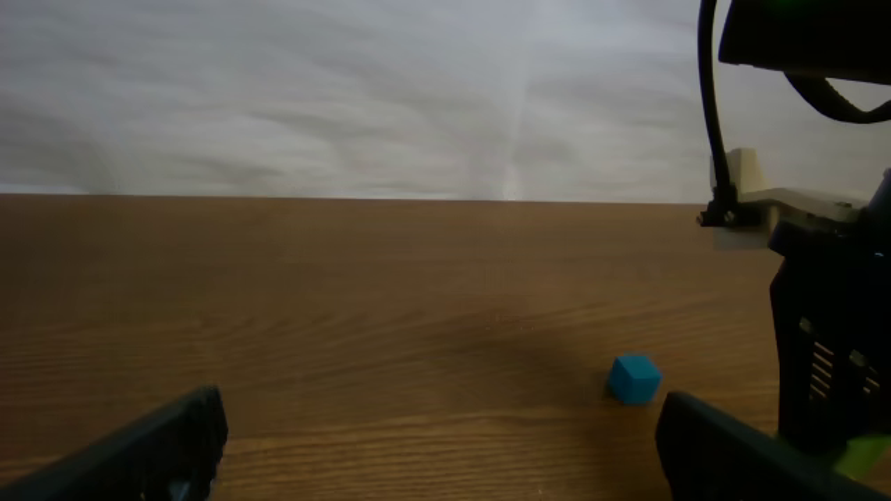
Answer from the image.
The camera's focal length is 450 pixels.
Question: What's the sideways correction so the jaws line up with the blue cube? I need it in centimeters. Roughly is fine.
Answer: 14 cm to the right

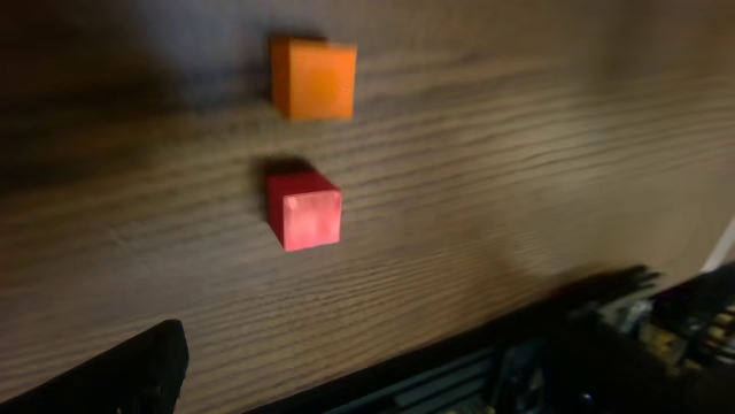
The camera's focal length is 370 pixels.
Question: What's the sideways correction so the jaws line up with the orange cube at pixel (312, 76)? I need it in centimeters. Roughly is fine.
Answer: 2 cm to the left

